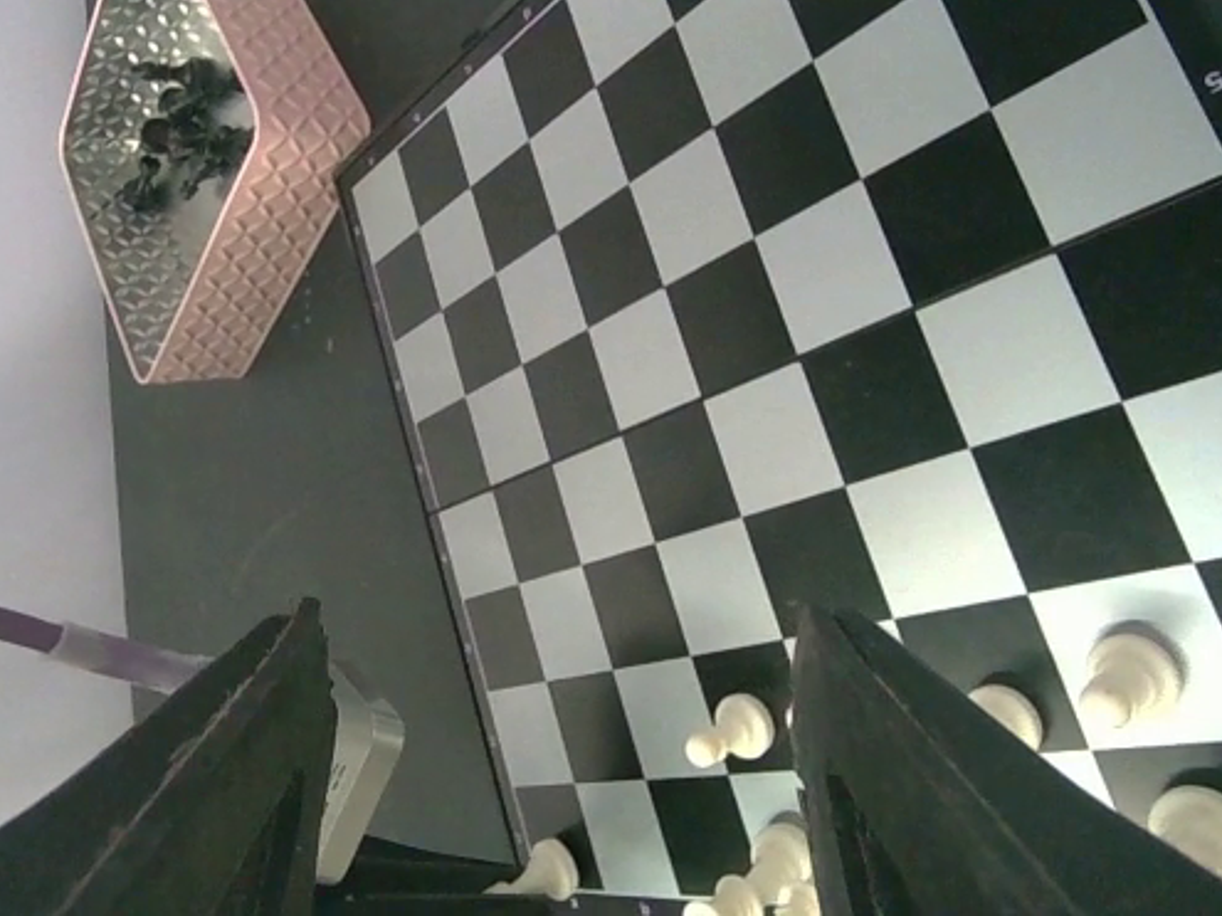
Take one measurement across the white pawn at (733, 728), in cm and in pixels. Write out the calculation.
True size ~ 2.2 cm
Edges: (690, 735), (773, 722)
Size in the image = sqrt((773 - 690)**2 + (735 - 722)**2) = 84 px
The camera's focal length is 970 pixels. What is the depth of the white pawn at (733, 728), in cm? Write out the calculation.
Depth = focal length * true size / size in the image = 970 * 2.2 / 84 = 25.4 cm
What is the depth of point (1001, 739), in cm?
6.4
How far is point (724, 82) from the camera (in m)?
0.248
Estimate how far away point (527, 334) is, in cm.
30.7
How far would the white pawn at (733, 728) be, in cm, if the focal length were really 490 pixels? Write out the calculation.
Depth = focal length * true size / size in the image = 490 * 2.2 / 84 = 12.8 cm
